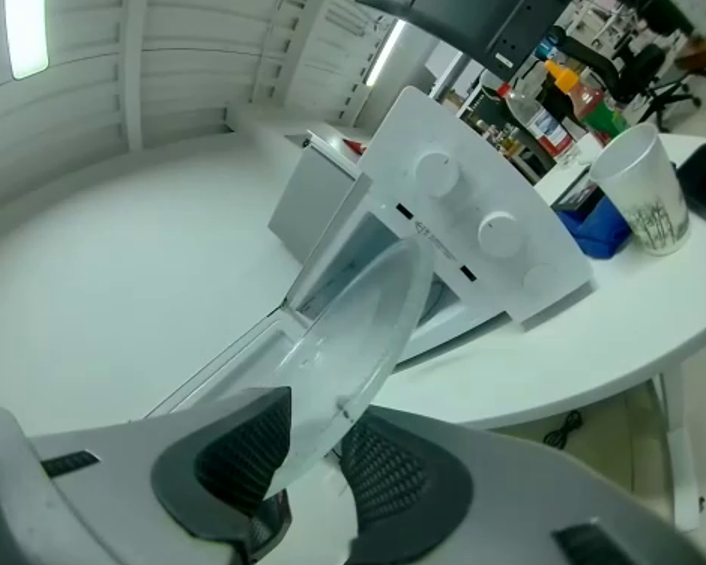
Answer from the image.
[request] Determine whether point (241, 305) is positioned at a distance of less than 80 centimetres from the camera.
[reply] No
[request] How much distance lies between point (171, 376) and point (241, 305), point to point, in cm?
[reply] Roughly 43.1 centimetres.
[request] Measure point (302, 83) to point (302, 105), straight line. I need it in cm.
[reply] approx 27.8 centimetres
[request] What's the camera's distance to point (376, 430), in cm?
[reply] The depth is 7.7 centimetres.
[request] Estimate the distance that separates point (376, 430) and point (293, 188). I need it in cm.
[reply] Just about 109.9 centimetres.
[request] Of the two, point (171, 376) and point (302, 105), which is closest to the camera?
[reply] It's point (171, 376).
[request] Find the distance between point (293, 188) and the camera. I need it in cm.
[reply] Depth: 101.1 centimetres.
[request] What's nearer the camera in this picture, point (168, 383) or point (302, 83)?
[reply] Point (168, 383), it seems.
